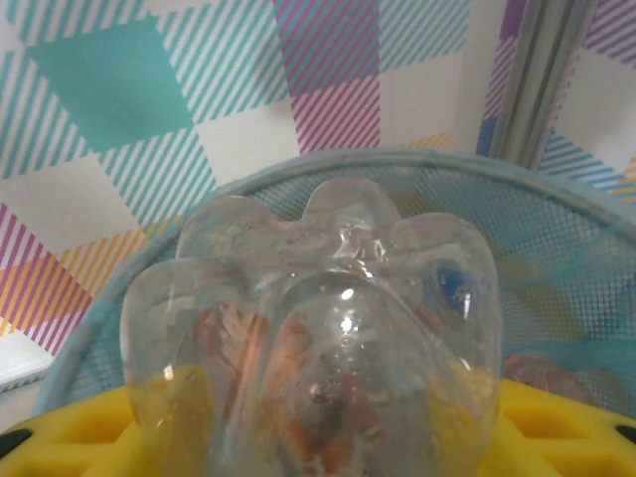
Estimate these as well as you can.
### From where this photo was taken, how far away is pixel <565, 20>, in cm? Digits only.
34.9

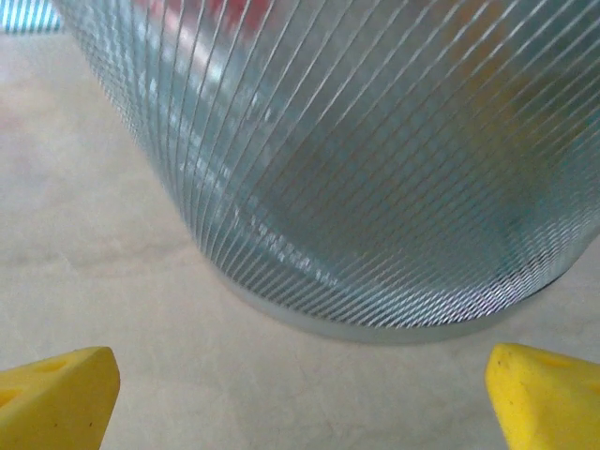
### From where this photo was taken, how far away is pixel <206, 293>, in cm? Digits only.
17.3

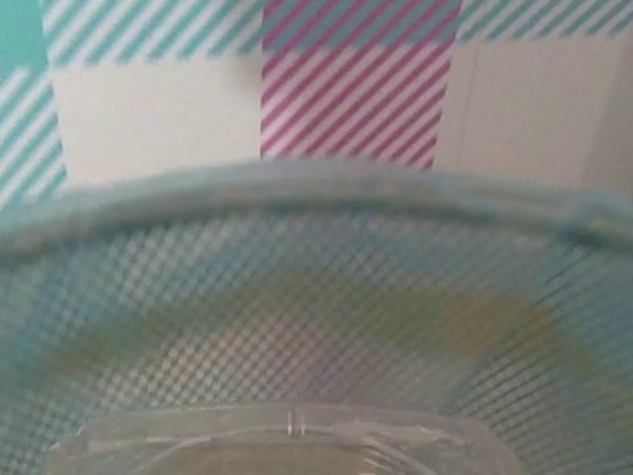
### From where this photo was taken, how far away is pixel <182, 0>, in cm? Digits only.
29.6

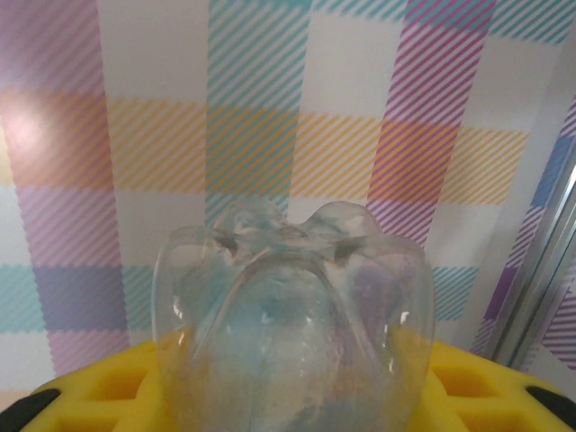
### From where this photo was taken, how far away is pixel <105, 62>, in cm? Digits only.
30.1

